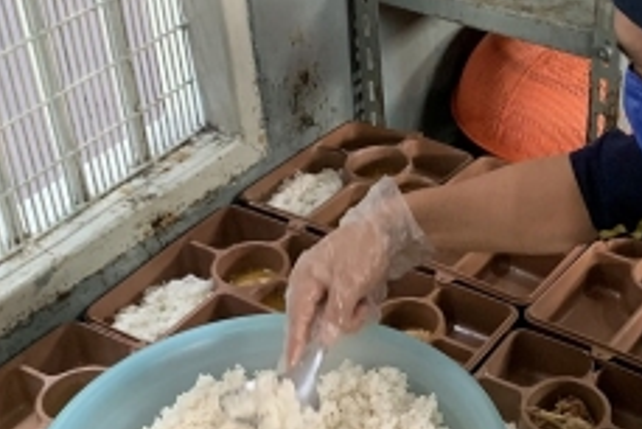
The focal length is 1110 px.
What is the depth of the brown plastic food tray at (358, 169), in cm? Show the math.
Edge pixels: (241, 199), (474, 157)
Real size ≈ 40.3 cm
Size in pixels = √((474 - 241)² + (199 - 157)²) = 237 px
Depth = focal length × real size / size in pixels = 1110 × 40.3 / 237 = 188.7 cm
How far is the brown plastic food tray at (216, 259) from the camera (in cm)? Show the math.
Edge pixels: (86, 316), (317, 235)
Real size ≈ 36.9 cm
Size in pixels = √((317 - 86)² + (316 - 235)²) = 245 px
Depth = focal length × real size / size in pixels = 1110 × 36.9 / 245 = 167.2 cm
